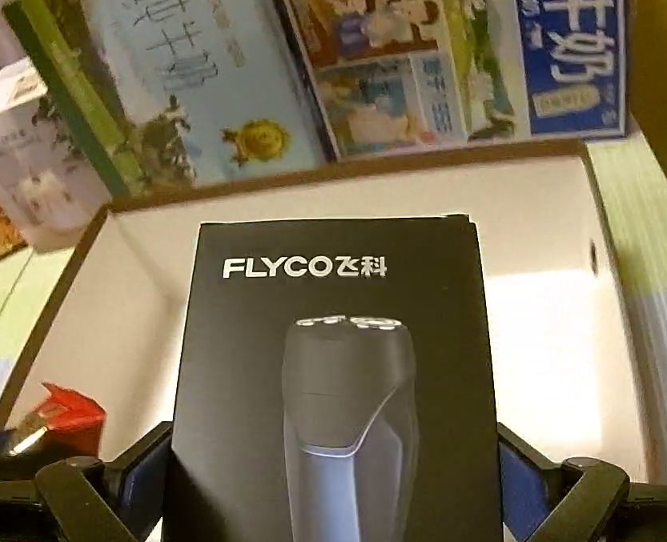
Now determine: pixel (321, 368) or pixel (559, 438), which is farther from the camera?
pixel (559, 438)
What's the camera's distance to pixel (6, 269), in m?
0.622 metres
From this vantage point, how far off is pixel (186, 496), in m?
0.116 metres
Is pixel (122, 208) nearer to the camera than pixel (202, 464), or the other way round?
pixel (202, 464)
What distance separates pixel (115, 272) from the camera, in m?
0.437 metres
